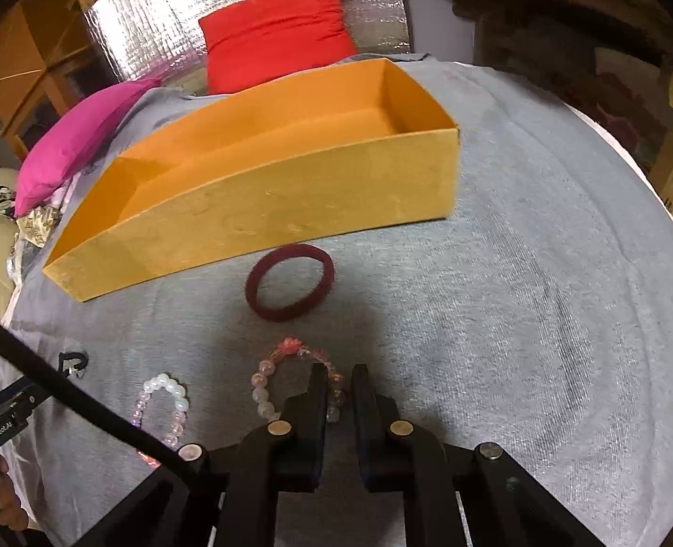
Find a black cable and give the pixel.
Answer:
[72,403]

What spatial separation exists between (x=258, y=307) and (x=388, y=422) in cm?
10.3

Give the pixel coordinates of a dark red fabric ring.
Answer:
[290,281]

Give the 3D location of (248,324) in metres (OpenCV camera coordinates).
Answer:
(-0.049, 0.028, 0.155)

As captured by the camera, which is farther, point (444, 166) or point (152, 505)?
point (444, 166)

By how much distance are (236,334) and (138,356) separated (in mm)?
83

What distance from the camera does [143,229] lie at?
0.158 metres

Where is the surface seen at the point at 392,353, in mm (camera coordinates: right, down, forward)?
(26, 37, 130)

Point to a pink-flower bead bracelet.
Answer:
[294,356]

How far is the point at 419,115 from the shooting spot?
0.191 metres

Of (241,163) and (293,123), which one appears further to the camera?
(293,123)

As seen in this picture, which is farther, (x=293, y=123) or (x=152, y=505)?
(x=293, y=123)

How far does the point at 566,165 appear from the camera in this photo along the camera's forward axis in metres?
0.185

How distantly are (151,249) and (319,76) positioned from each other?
23.8 cm

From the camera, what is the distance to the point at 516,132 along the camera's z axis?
22.1 cm

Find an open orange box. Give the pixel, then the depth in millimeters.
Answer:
(285,200), 155 millimeters

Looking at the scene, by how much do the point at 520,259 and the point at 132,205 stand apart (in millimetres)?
412

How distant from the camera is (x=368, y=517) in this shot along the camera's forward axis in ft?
0.287

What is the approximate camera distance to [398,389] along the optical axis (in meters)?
0.119

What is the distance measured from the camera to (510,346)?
0.119 meters

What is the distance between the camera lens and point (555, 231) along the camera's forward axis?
15.0 cm
